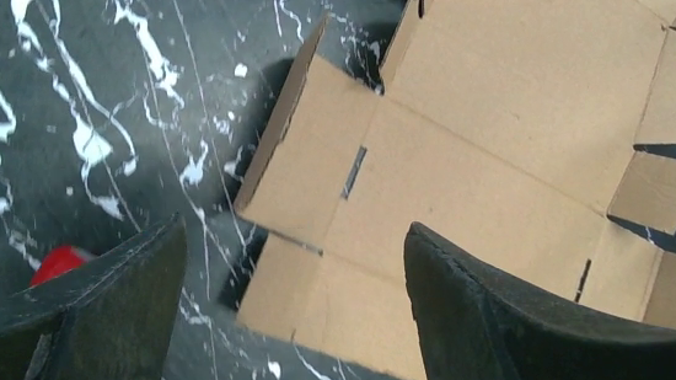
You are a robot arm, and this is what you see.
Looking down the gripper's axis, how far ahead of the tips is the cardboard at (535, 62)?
16.2 cm

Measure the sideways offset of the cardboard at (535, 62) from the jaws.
right by 14.7 cm

